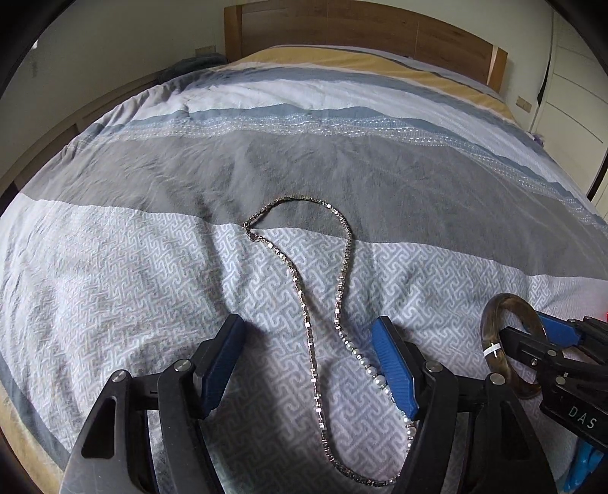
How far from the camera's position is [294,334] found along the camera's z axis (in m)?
0.09

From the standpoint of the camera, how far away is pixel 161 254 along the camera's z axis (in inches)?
4.73

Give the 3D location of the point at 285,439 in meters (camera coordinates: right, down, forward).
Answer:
(-0.009, 0.066, 0.067)

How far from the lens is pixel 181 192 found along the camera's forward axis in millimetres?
160

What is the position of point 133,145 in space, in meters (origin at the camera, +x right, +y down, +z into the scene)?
(-0.249, -0.160, 0.232)

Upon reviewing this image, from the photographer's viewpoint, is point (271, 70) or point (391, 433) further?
point (271, 70)

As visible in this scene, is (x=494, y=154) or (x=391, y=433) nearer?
(x=391, y=433)

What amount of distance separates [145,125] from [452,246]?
0.47m

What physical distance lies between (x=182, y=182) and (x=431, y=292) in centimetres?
19.8

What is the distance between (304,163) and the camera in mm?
183

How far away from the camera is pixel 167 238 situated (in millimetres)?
129

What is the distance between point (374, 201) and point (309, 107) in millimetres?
241

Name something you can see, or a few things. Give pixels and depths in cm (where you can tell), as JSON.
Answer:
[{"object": "silver necklace", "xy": [310, 341]}, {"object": "wooden headboard", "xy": [361, 34]}, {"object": "patterned bedspread", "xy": [115, 284], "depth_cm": 10.4}]

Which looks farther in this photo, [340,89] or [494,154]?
[340,89]

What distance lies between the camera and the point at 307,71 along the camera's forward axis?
0.63 meters

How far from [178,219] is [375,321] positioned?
5.37 inches

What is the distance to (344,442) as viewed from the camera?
0.07 meters

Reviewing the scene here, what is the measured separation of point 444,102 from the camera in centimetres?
51.3
